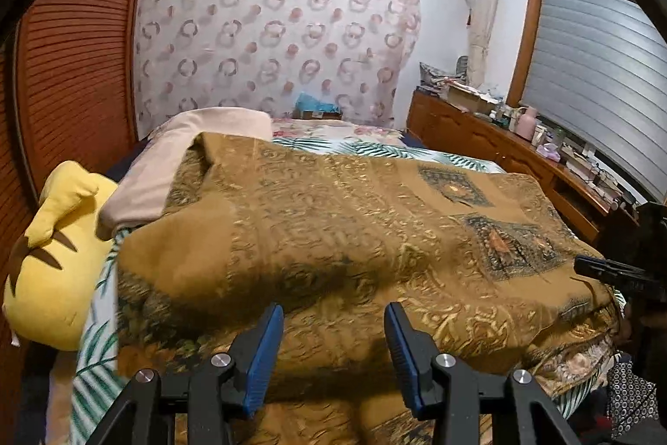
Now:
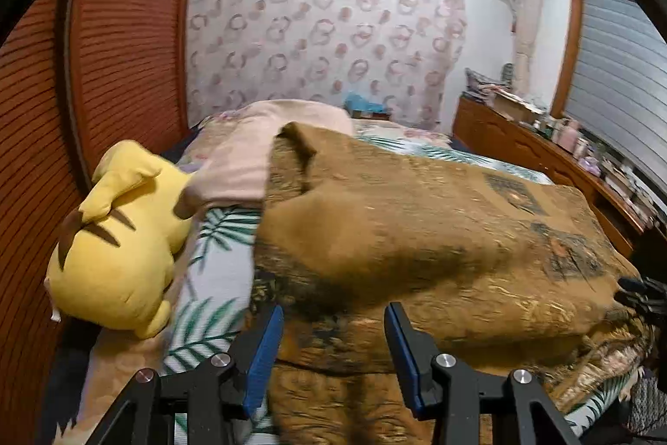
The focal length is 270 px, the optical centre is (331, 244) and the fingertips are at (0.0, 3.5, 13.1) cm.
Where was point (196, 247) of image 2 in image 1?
[102, 270]
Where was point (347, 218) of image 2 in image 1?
[203, 236]
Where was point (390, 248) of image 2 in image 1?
[247, 265]
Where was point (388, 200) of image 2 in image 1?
[274, 208]
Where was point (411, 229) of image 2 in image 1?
[281, 241]
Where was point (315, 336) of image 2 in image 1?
[176, 363]
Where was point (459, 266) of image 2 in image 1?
[347, 279]
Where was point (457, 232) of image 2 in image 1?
[350, 239]
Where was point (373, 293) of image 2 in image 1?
[234, 315]
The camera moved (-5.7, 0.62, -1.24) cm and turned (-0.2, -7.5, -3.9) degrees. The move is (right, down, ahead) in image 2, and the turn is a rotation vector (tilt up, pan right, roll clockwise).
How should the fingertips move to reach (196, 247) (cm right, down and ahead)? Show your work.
Match in image 1: (102, 270)
Lens distortion: too large to triangulate
Depth ≈ 19.0 cm
Right of the camera ≈ -10.5 cm
Down from the camera ≈ 0.2 cm
From the fingertips = (right, down, depth) − fingertips = (-10.5, 0.2, 19.0) − (0.0, 3.5, 13.1) = (-10.5, -3.3, 5.9) cm
Between the fingers? no
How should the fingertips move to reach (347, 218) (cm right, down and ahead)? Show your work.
Match in image 1: (203, 236)
Lens distortion: too large to triangulate
Depth ≈ 14.8 cm
Right of the camera = (x − centre x) × depth ÷ focal length = (347 − 331) × 14.8 ÷ 270 = 0.9 cm
Down from the camera = (y − centre y) × depth ÷ focal length = (218 − 244) × 14.8 ÷ 270 = -1.4 cm
From the fingertips = (right, down, depth) − fingertips = (0.9, -1.4, 14.8) − (0.0, 3.5, 13.1) = (0.9, -4.9, 1.7) cm
Between the fingers? no
